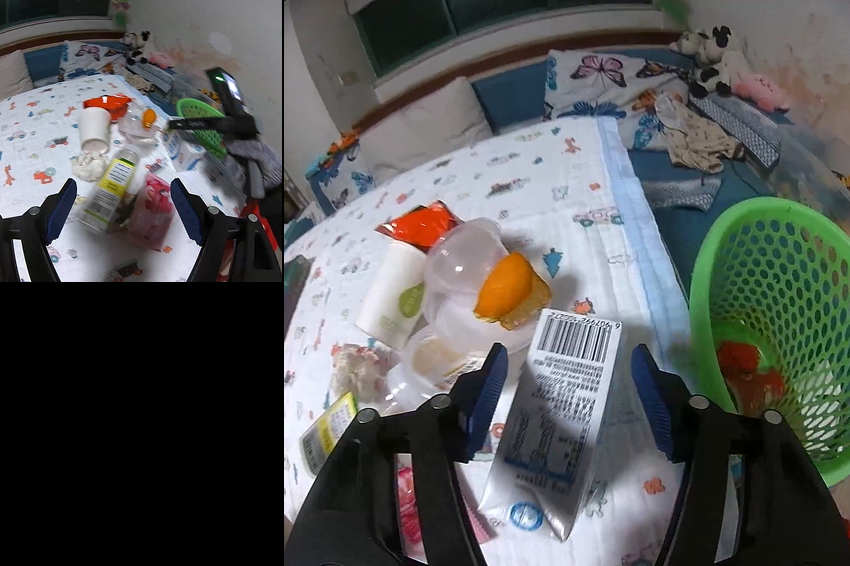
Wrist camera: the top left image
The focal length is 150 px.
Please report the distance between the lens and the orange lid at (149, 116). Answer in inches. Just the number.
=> 13.1
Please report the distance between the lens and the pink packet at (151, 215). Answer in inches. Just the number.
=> 8.1
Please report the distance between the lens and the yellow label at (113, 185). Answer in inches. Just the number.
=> 7.9
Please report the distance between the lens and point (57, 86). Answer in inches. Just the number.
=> 19.2
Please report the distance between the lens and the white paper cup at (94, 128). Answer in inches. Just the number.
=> 10.8
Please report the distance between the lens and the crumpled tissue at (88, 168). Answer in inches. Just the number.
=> 8.8
